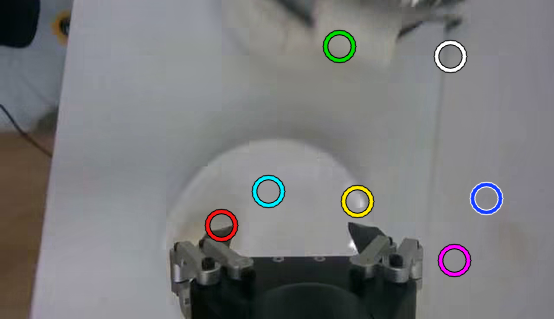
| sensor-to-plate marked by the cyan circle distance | 42.6 centimeters. |
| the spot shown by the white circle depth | 53.7 centimeters. |
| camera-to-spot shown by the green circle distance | 25.3 centimeters. |
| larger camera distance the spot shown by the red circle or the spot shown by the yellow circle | The spot shown by the yellow circle. |
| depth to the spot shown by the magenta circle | 48.7 centimeters. |
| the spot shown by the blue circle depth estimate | 45.4 centimeters. |
